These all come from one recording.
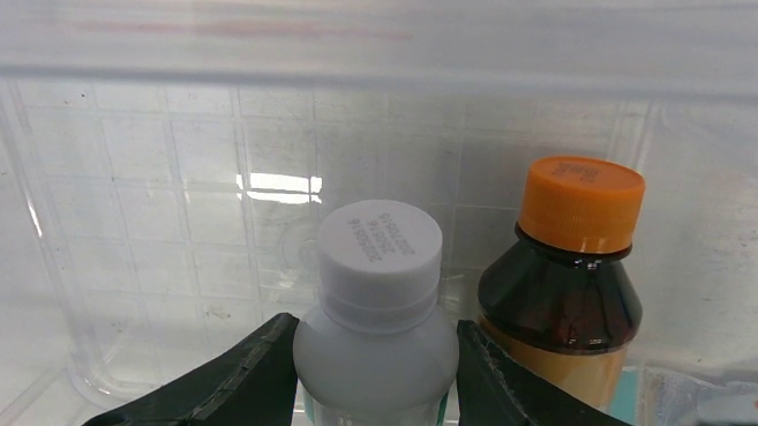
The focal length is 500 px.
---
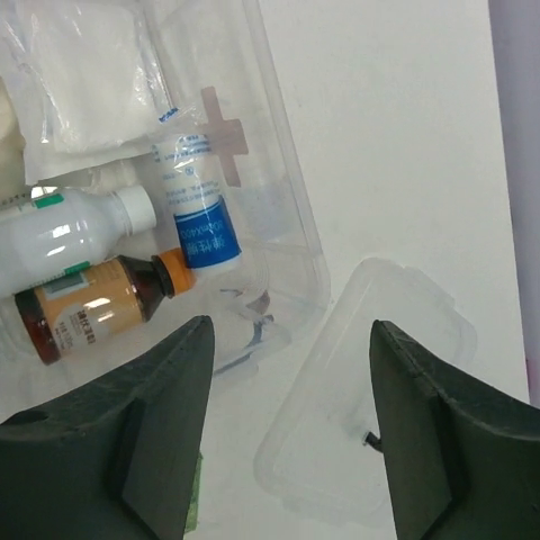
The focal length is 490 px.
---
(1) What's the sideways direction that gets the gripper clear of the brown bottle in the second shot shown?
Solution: Right.
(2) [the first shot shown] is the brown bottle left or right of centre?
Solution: Right.
